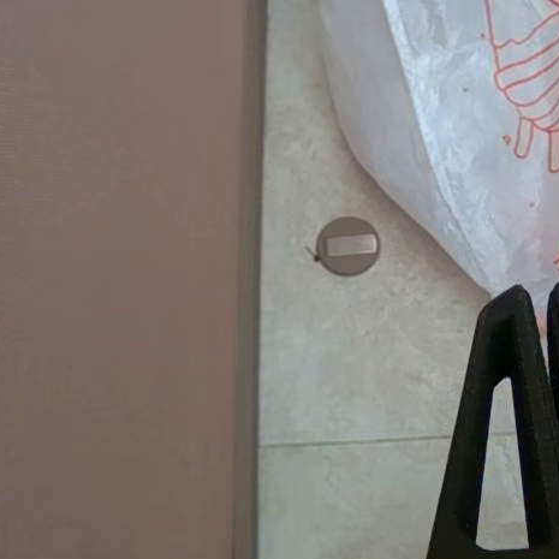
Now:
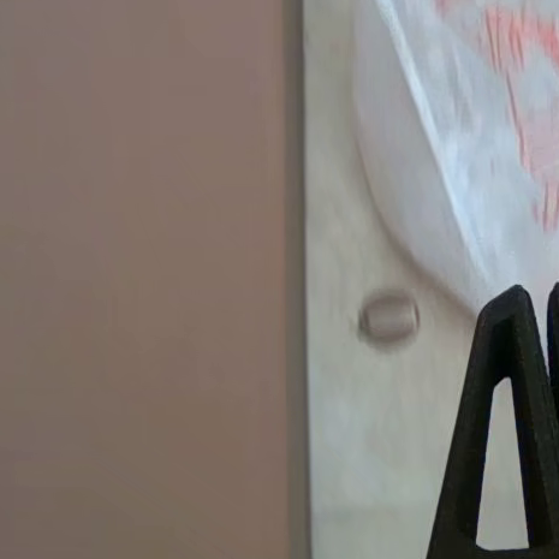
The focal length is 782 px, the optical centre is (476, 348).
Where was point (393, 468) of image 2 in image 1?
[346, 399]
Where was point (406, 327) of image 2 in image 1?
[367, 255]
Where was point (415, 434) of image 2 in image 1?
[370, 366]
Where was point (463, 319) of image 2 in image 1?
[423, 245]
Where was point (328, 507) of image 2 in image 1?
[276, 437]
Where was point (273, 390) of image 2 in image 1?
[222, 310]
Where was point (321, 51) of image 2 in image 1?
out of view
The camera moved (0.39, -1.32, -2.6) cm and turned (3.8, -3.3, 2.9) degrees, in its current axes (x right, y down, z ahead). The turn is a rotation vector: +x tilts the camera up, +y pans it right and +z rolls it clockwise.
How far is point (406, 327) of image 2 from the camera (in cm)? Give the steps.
Match in image 1: (367, 255)
Lens distortion: small
Without the rotation = (367, 255) rotated by (-3.8, 3.3, -2.9) degrees = (410, 312)
Disparity in y = 312 - 327 = -15 px
Pixels from centre = 312 - 348 = -36 px
Depth = (focal length * move down - pixels from centre * move ahead) / disparity = (782 * (-1.32) - (-36) * (-2.6)) / (-15) = (-1032.24 - 93.6) / (-15) = -1125.84 / (-15) = 75.1 cm
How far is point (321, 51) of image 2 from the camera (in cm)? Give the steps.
Match in image 1: out of view, so can't triangulate
Estimated depth ≈ 88.8 cm
